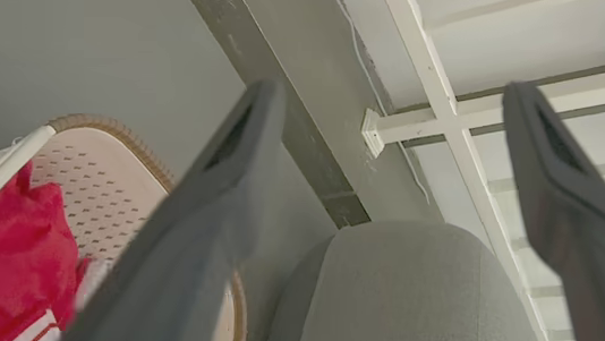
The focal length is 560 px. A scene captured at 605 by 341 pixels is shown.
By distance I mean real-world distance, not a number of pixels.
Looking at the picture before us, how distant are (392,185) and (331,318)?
0.492m

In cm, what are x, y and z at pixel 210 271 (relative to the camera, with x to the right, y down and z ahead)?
(-1.2, 1.3, 7.9)

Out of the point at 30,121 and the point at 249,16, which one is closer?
the point at 30,121

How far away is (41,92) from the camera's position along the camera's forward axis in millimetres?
563

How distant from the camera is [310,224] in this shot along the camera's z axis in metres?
0.985

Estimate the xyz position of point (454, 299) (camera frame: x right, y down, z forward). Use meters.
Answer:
(0.181, 0.152, 0.676)

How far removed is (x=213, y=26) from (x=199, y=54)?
0.163 feet

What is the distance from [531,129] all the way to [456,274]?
2.124 ft

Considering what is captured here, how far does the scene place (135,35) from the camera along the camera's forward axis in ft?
2.219

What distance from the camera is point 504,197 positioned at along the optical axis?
1.170 metres

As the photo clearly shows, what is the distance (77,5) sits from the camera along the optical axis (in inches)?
23.91

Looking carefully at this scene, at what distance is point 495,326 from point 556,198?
0.656 metres

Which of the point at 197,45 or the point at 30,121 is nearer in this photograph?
the point at 30,121

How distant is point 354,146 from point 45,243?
65.2cm

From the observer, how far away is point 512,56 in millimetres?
1120

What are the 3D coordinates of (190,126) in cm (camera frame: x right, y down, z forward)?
(-14.3, -5.9, 74.6)

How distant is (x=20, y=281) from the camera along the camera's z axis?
436 millimetres

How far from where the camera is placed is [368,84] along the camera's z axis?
1133mm

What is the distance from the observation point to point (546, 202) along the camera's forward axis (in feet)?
0.257

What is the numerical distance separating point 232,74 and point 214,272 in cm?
78.1
